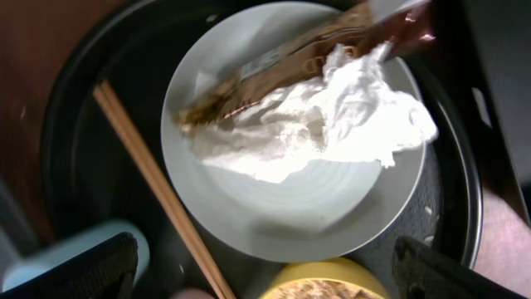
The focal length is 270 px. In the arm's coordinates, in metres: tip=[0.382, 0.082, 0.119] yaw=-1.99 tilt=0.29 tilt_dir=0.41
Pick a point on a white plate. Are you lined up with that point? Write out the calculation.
White plate: at (288, 221)
Going straight down, the gripper lands at: (297, 158)
Offset right in the image: about -0.006 m
Offset up in the image: about -0.053 m
Image right, in the arm's axes = (cos(yaw), sin(yaw)) = (cos(-1.99), sin(-1.99)) = (-0.407, -0.913)
Image up, in the arm's axes = (-sin(yaw), cos(yaw)) = (0.913, -0.407)
Move = offset right * image right + offset up * image up = -0.006 * (-0.407, -0.913) + (-0.053) * (0.913, -0.407) = (-0.046, 0.027) m
Target = tip + move = (0.382, 0.082) + (-0.046, 0.027) = (0.336, 0.109) m
Distance to move = sqrt((-0.046)^2 + 0.027^2) = 0.053 m
Lined up (within 0.02 m)? 0.053 >= 0.02, so no
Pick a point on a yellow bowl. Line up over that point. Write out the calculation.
Yellow bowl: at (340, 270)
Going straight down, the gripper lands at: (297, 158)
Offset right in the image: about 0.037 m
Offset up in the image: about -0.078 m
Image right, in the arm's axes = (cos(yaw), sin(yaw)) = (cos(-1.99), sin(-1.99)) = (-0.407, -0.913)
Image up, in the arm's axes = (-sin(yaw), cos(yaw)) = (0.913, -0.407)
Move = offset right * image right + offset up * image up = 0.037 * (-0.407, -0.913) + (-0.078) * (0.913, -0.407) = (-0.086, -0.002) m
Target = tip + move = (0.382, 0.082) + (-0.086, -0.002) = (0.296, 0.080) m
Distance to move = sqrt((-0.086)^2 + (-0.002)^2) = 0.086 m
Lined up to begin with (within 0.02 m)? 0.086 >= 0.02, so no
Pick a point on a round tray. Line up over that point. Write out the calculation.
Round tray: at (131, 51)
Going straight down, the gripper lands at: (297, 158)
Offset right in the image: about -0.137 m
Offset up in the image: about 0.082 m
Image right, in the arm's axes = (cos(yaw), sin(yaw)) = (cos(-1.99), sin(-1.99)) = (-0.407, -0.913)
Image up, in the arm's axes = (-sin(yaw), cos(yaw)) = (0.913, -0.407)
Move = offset right * image right + offset up * image up = -0.137 * (-0.407, -0.913) + 0.082 * (0.913, -0.407) = (0.131, 0.092) m
Target = tip + move = (0.382, 0.082) + (0.131, 0.092) = (0.513, 0.174) m
Distance to move = sqrt(0.131^2 + 0.092^2) = 0.160 m
Lined up to begin with (within 0.02 m)? 0.160 >= 0.02, so no
